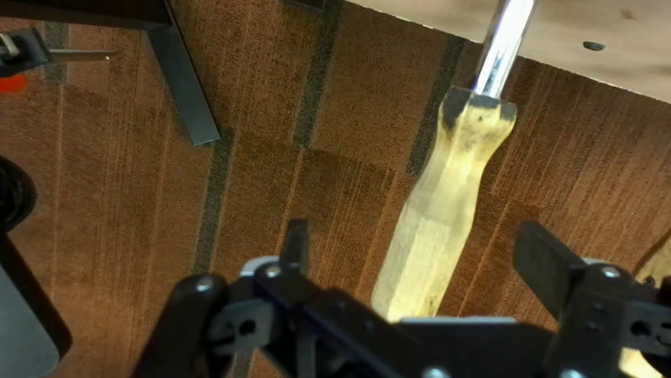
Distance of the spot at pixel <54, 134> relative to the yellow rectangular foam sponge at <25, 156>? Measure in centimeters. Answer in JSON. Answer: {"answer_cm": null}
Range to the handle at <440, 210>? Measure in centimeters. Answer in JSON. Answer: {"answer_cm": 20.7}
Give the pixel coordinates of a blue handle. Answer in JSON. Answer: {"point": null}
